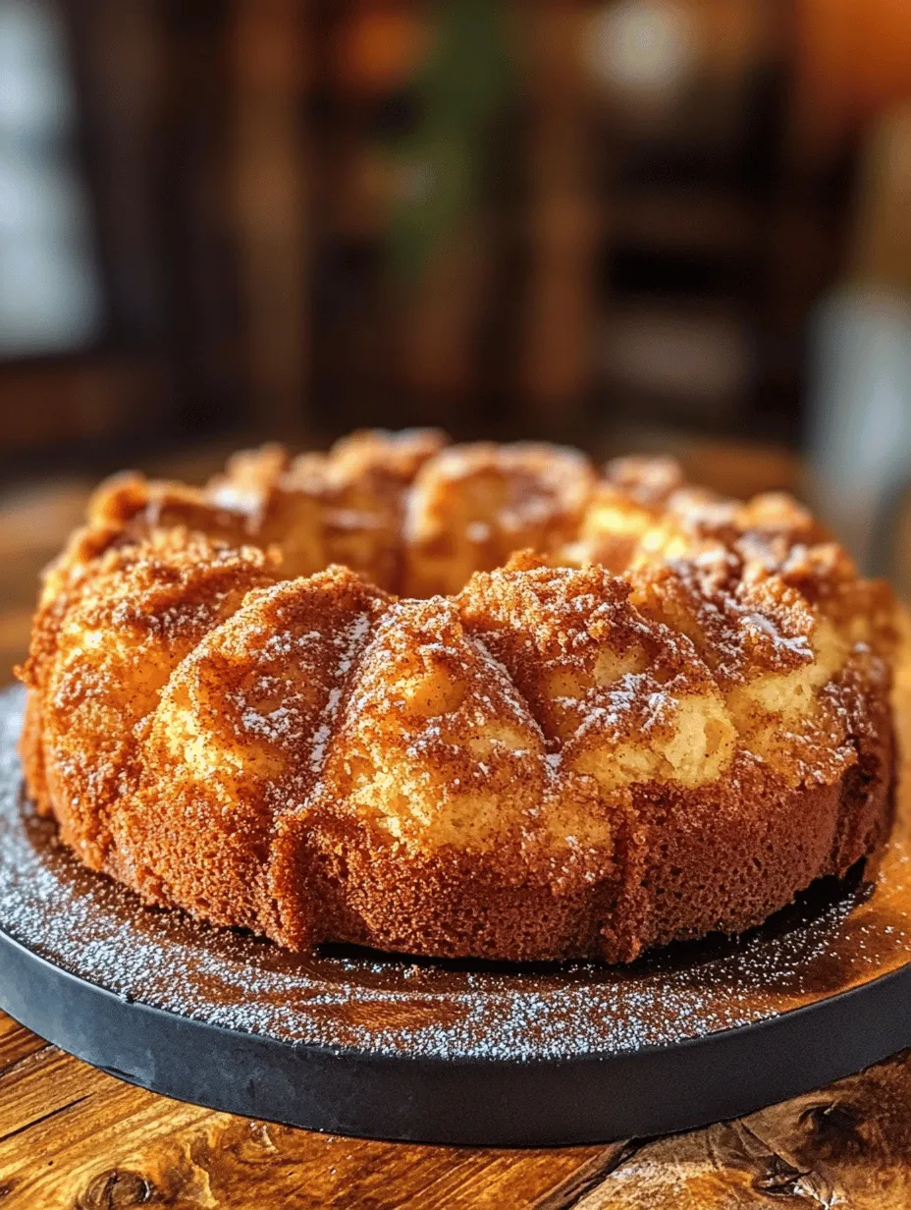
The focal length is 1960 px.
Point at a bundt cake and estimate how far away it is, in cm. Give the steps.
Pixel: (459, 697)
Endpoints: (25, 679), (889, 715)
Apparent span = √((889 - 25)² + (715 - 679)²) = 865 px
Real span ≈ 24.5 cm
Distance from the camera = focal length × real span / apparent span = 1960 × 24.5 / 865 = 55.5 cm
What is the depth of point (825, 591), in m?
0.584
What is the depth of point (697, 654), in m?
0.558
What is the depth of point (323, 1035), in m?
0.526
